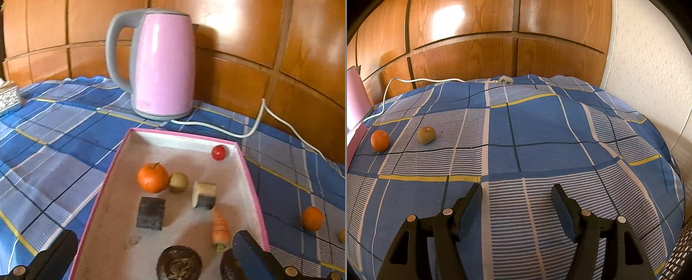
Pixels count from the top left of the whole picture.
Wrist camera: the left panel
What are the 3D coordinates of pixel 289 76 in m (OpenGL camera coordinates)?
(0.322, 0.190, -0.421)

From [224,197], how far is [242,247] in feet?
0.522

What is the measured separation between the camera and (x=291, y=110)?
0.455 m

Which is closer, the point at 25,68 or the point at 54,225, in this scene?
the point at 54,225

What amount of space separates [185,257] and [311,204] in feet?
0.927

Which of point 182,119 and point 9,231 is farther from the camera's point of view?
point 182,119

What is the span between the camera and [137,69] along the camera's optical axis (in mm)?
363

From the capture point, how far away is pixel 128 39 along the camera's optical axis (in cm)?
54.8

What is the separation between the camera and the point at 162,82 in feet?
1.201

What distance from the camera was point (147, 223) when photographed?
0.554 feet

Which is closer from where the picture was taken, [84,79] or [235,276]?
[235,276]

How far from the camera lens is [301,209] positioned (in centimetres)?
25.2

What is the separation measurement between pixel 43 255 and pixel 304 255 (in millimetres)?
299

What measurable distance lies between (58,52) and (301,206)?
3.243 ft

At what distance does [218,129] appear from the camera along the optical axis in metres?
0.401

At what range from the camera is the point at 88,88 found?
0.581 metres

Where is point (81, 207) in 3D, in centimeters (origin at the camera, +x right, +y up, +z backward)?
(-11.3, -8.1, -19.9)
